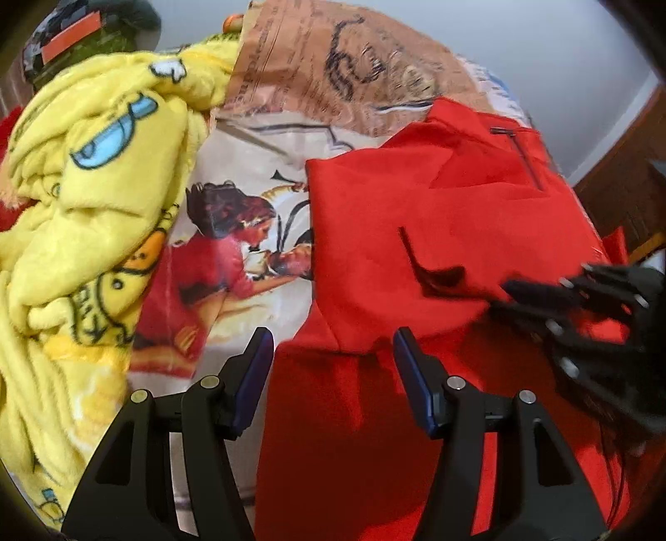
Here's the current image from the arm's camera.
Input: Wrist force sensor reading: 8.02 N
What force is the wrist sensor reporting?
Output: 8.02 N
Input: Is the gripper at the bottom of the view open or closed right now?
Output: It is open.
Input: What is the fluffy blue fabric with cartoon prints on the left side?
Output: The fluffy fabric on the left is yellow, not blue, and it looks like a crumpled blanket or garment.
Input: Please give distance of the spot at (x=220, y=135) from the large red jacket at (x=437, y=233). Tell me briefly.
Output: Best guess: 232 mm.
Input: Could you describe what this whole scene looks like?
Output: Several fabrics are spread out or piled up in front of a pale wall, seen from just behind a black gripper. There is plain material, fluffy material with cartoon prints, and a sheet printed with a picture of a person. Another black mechanical device reaches in from the right.
